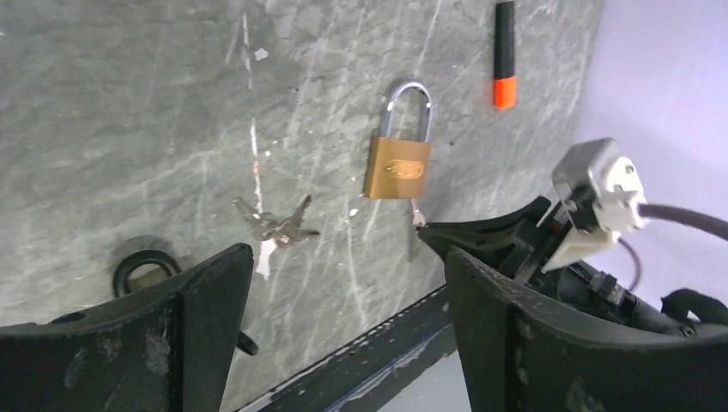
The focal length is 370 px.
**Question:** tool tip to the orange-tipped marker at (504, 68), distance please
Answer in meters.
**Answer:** 0.33

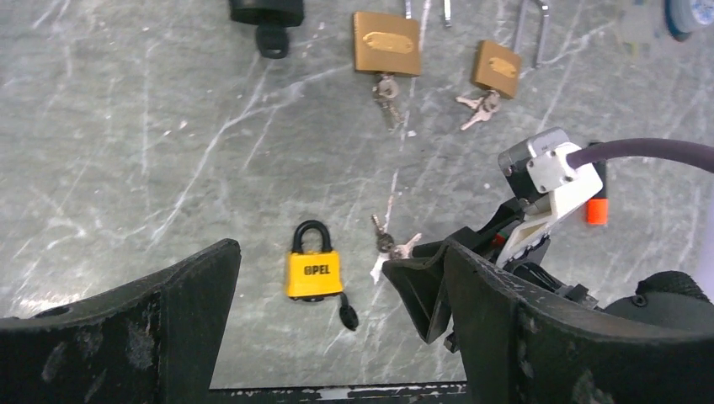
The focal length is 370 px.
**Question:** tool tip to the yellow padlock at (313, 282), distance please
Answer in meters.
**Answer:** 0.16

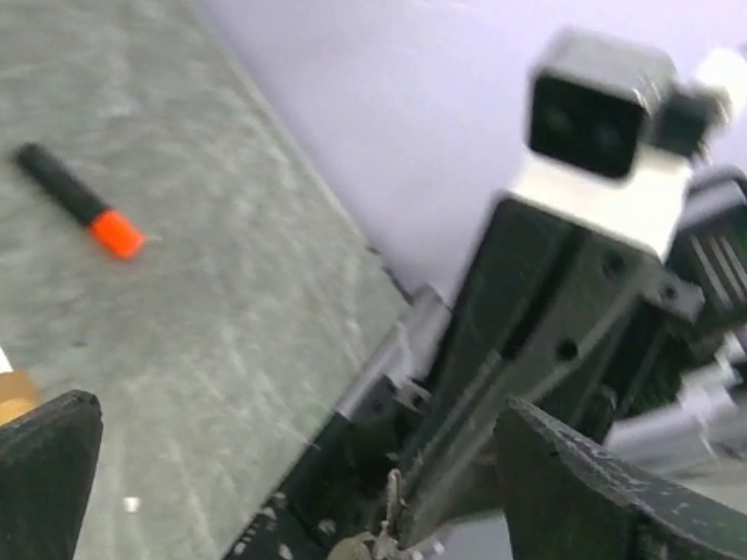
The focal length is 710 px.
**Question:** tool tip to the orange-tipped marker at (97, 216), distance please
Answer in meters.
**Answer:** 0.41

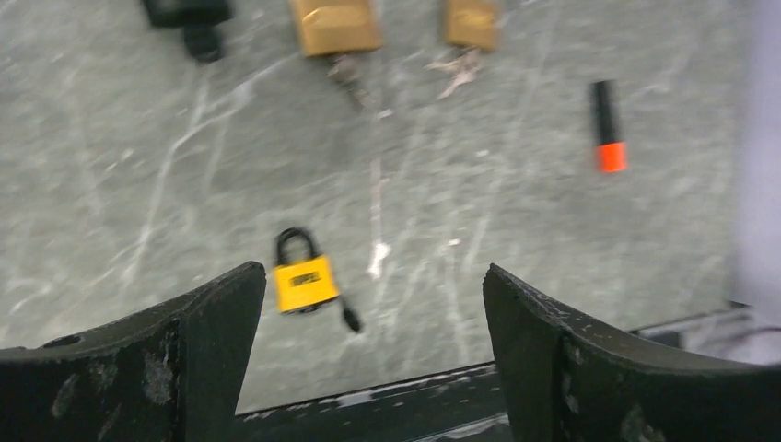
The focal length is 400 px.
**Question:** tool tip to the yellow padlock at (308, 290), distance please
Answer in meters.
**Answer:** 0.18

